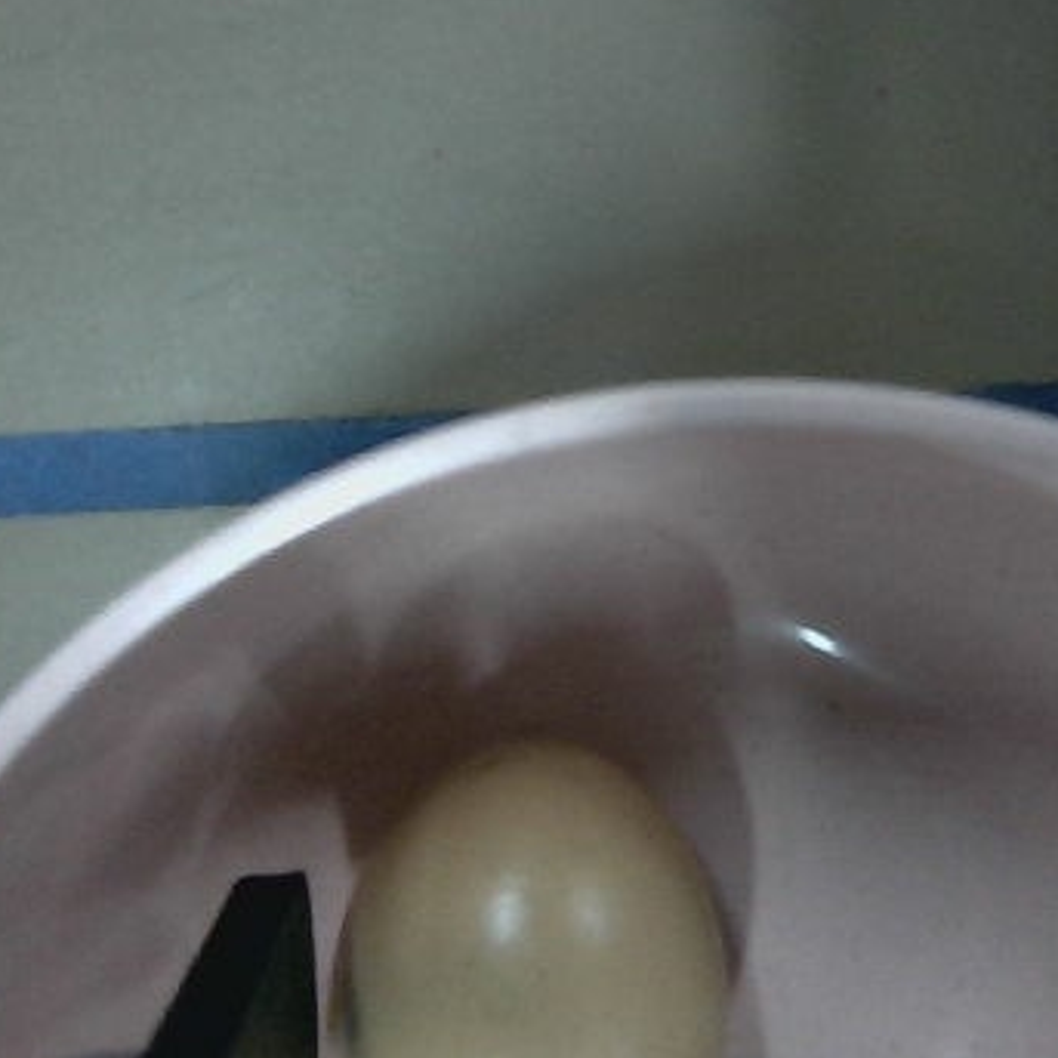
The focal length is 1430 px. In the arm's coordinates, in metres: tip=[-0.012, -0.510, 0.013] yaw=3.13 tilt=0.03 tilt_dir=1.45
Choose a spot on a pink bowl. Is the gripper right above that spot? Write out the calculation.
Pink bowl: pixel (939, 658)
Spot straight below the gripper: (717, 911)
Offset right in the image ≈ 0.027 m
Offset up in the image ≈ 0.026 m
Image right, in the arm's axes = (cos(yaw), sin(yaw)) = (cos(3.13), sin(3.13)) = (-1.000, 0.012)
Image up, in the arm's axes = (-sin(yaw), cos(yaw)) = (-0.012, -1.000)
Move = offset right · image right + offset up · image up = 0.027 · (-1.000, 0.012) + 0.026 · (-0.012, -1.000) = (-0.027, -0.026) m
Goal = tip + move = (-0.012, -0.510) + (-0.027, -0.026) = (-0.039, -0.536) m
Length of the move = √((-0.027)² + (-0.026)²) = 0.037 m
Lined up (within 0.02 m)? 0.037 ≥ 0.02, so no
